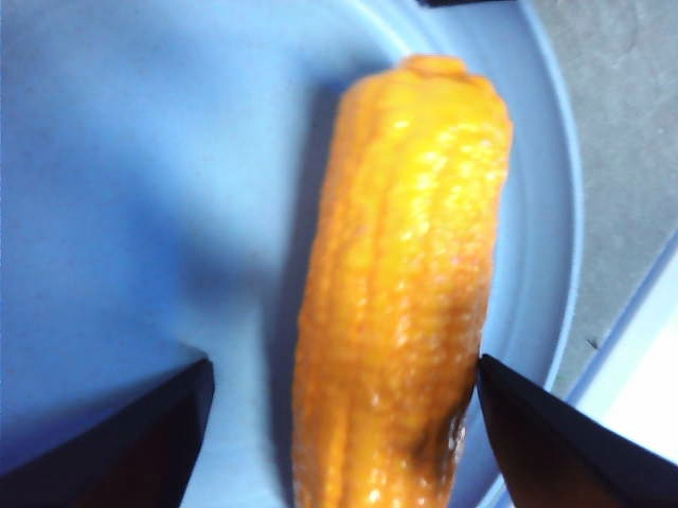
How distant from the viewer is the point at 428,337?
0.358ft

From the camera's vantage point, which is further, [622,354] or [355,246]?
[622,354]

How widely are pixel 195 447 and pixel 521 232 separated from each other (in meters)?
0.14

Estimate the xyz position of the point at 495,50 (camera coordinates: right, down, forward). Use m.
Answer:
(0.054, -0.074, 0.175)

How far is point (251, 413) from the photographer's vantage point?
0.14m

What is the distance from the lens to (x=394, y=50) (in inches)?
6.03

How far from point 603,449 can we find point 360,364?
0.161ft

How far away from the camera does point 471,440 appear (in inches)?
6.52

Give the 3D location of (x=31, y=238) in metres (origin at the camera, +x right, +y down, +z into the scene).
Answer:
(-0.072, -0.004, 0.111)

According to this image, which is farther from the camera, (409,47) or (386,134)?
(409,47)

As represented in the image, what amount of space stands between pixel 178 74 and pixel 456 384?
103mm

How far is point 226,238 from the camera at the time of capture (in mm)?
131

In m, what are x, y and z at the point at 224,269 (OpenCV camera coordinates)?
(-0.033, 0.004, 0.131)

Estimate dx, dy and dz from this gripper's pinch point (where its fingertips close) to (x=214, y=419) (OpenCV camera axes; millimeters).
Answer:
(-37, 16, 10)

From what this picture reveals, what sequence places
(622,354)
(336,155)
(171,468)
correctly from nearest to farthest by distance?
(171,468), (336,155), (622,354)

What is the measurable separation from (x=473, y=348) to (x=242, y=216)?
7.0 centimetres

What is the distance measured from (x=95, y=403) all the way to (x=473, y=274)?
0.10 metres

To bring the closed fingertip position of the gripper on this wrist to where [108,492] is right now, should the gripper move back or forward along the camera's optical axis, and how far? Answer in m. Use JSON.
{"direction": "back", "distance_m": 0.045}

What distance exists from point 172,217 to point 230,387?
0.05 meters

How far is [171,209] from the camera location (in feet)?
0.41

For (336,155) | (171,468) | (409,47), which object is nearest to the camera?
(171,468)

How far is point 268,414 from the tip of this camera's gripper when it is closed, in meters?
0.03

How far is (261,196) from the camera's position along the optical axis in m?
0.13

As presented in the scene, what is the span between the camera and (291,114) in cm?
13.8

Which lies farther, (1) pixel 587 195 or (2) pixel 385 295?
(1) pixel 587 195

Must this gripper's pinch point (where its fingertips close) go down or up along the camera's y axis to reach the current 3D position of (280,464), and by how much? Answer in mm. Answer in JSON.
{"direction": "down", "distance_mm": 32}

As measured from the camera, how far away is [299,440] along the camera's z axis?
0.12 m
